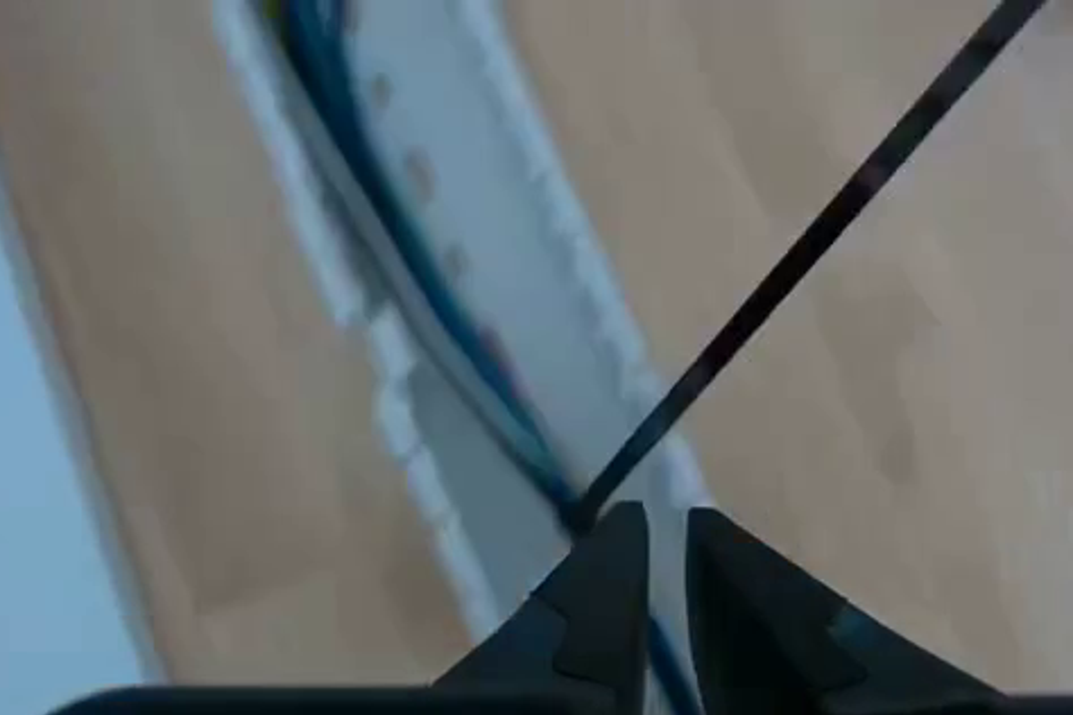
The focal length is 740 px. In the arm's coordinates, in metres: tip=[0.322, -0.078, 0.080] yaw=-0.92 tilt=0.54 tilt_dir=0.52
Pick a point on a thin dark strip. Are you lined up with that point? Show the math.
Thin dark strip: at (983, 48)
Where the gripper would land: (616, 539)
Gap right in the image ≈ 0.105 m
Gap up in the image ≈ 0.138 m
Image right, in the arm's axes = (cos(yaw), sin(yaw)) = (cos(-0.92), sin(-0.92)) = (0.606, -0.796)
Image up, in the arm's axes = (-sin(yaw), cos(yaw)) = (0.796, 0.606)
Move = gap right × image right + gap up × image up = 0.105 × (0.606, -0.796) + 0.138 × (0.796, 0.606) = (0.173, 0.000) m
Goal = tip + move = (0.322, -0.078) + (0.173, 0.000) = (0.495, -0.078) m
Distance to move = √(0.173² + 0.000²) = 0.173 m
Lined up (within 0.02 m)? 0.173 ≥ 0.02, so no
